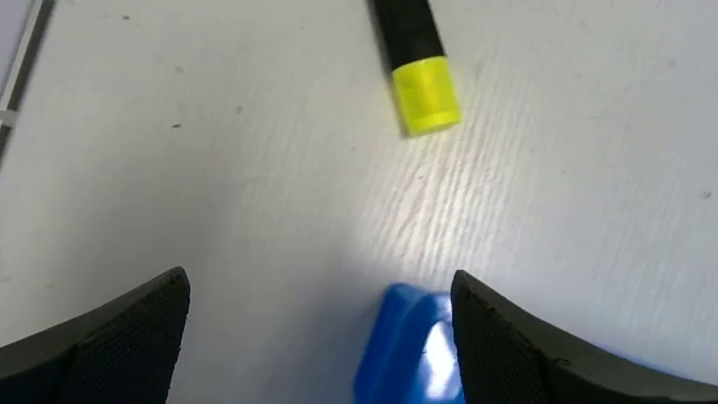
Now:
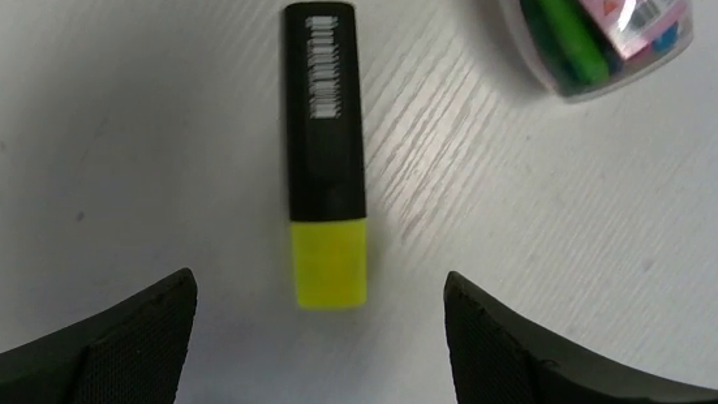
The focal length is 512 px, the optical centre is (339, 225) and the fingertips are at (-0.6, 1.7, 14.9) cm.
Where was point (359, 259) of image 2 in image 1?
[448, 86]
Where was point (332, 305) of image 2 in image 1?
[437, 126]
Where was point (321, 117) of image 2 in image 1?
out of view
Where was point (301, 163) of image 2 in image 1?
[392, 24]
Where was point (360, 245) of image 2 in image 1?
[447, 74]
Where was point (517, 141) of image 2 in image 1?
out of view
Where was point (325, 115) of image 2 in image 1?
out of view
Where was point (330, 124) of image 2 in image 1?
out of view
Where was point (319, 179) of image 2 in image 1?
[407, 31]
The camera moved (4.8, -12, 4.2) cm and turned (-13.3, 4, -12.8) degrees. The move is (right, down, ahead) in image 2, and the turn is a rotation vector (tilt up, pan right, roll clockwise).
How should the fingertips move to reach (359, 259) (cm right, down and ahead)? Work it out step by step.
Match in image 1: (448, 86)
Lens distortion: small
Without the rotation = (448, 86) rotated by (13.3, -4, 12.8) degrees = (463, -21)
Shift in y = -21 - 259 = -280 px
Pixels from centre = -21 - 225 = -246 px
Depth = (focal length × move down - pixels from centre × move ahead) / shift = (512 × (-12) - (-246) × 4.2) / (-280) = (-6144 - (-1033.2)) / (-280) = -5110.8 / (-280) = 18.3 cm
Right of the camera = (x - centre x) × depth / focal length = (359 - 339) × 18.3 / 512 = 0.7 cm
Down from the camera = (y - centre y) × depth / focal length = (259 - 225) × 18.3 / 512 = 1.2 cm
From the fingertips = (right, down, depth) - fingertips = (0.7, 1.2, 18.3) - (-0.6, 1.7, 14.9) = (1.3, -0.5, 3.4) cm
Between the fingers? no
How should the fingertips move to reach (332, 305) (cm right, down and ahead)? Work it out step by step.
Match in image 1: (437, 126)
Lens distortion: small
Without the rotation = (437, 126) rotated by (13.3, -4, 12.8) degrees = (440, 20)
Shift in y = 20 - 305 = -285 px
Pixels from centre = 20 - 225 = -205 px
Depth = (focal length × move down - pixels from centre × move ahead) / shift = (512 × (-12) - (-205) × 4.2) / (-285) = (-6144 - (-861)) / (-285) = -5283 / (-285) = 18.5 cm
Right of the camera = (x - centre x) × depth / focal length = (332 - 339) × 18.5 / 512 = -0.3 cm
Down from the camera = (y - centre y) × depth / focal length = (305 - 225) × 18.5 / 512 = 2.9 cm
From the fingertips = (right, down, depth) - fingertips = (-0.3, 2.9, 18.5) - (-0.6, 1.7, 14.9) = (0.3, 1.2, 3.6) cm
Between the fingers? no
